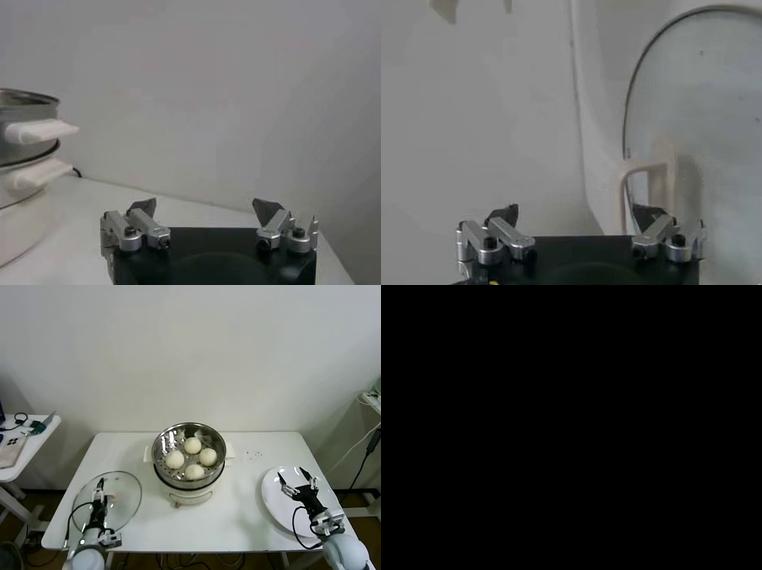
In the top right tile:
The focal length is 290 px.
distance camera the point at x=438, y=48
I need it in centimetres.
54.2 centimetres

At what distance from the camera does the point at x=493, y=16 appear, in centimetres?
54.9 centimetres

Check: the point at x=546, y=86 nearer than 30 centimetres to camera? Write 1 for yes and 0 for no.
0

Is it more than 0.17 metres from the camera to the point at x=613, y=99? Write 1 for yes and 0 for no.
1

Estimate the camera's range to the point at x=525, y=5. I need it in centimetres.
55.6 centimetres

